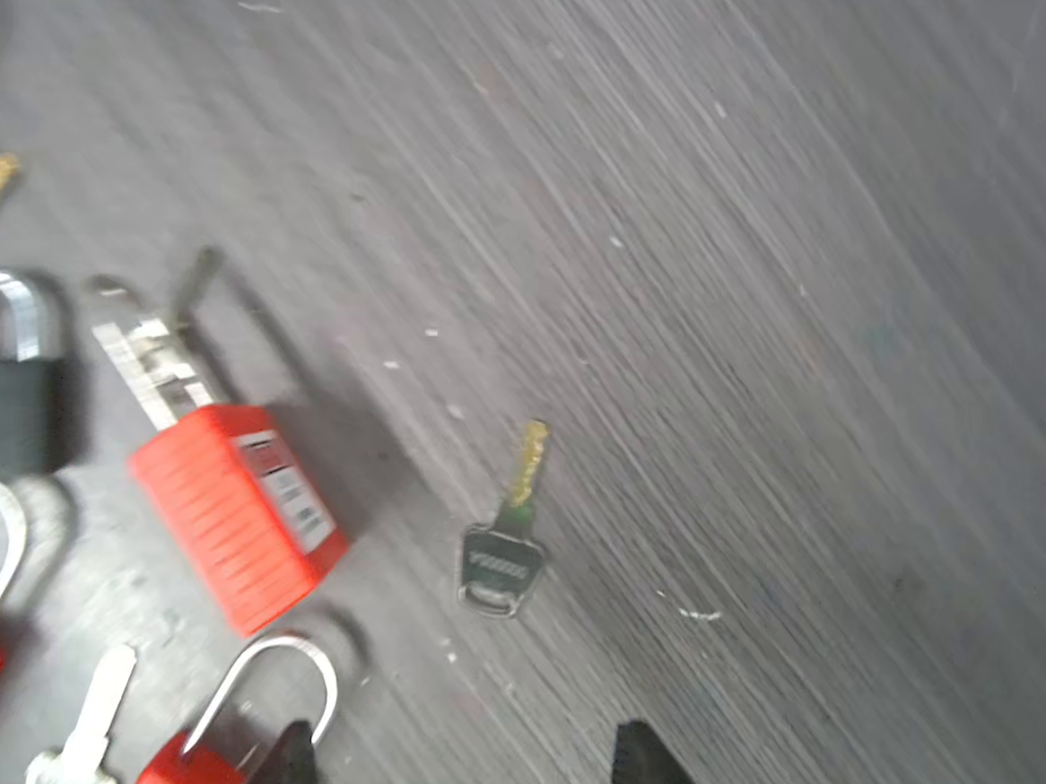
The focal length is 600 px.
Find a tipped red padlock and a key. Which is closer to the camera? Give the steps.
Tipped red padlock: at (245, 515), depth ≈ 13.2 cm
Key: at (502, 546), depth ≈ 17.2 cm
Comparison: 13.2 < 17.2
Closer: tipped red padlock
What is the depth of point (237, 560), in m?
0.132
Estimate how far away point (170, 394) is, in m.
0.169
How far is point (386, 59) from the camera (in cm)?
17.2
